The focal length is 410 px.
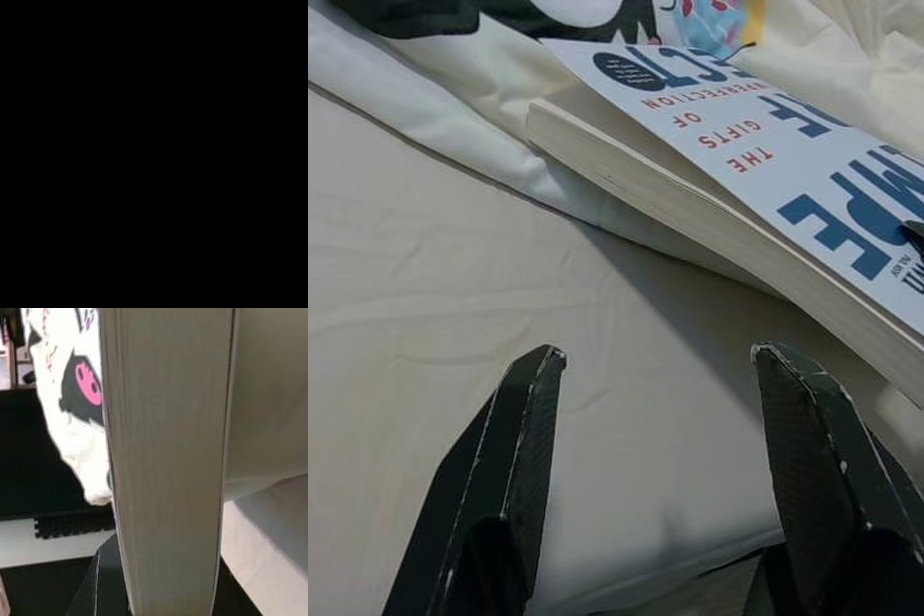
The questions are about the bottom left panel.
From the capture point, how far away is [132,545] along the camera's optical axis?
0.201ft

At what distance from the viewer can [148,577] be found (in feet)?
0.21

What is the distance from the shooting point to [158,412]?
0.192 feet

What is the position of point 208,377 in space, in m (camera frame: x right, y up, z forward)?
(0.007, 0.011, 0.058)

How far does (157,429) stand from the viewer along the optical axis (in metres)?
0.06

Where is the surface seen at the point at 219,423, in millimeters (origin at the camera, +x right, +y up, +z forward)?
(9, 5, 58)

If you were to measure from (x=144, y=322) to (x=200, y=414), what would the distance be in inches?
0.57

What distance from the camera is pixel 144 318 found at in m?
0.06

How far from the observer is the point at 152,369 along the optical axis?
58mm

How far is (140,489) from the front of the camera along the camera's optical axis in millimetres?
60

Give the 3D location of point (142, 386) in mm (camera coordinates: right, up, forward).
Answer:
(-2, 10, 58)

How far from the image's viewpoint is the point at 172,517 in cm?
6.1

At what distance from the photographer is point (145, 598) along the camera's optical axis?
2.54 inches
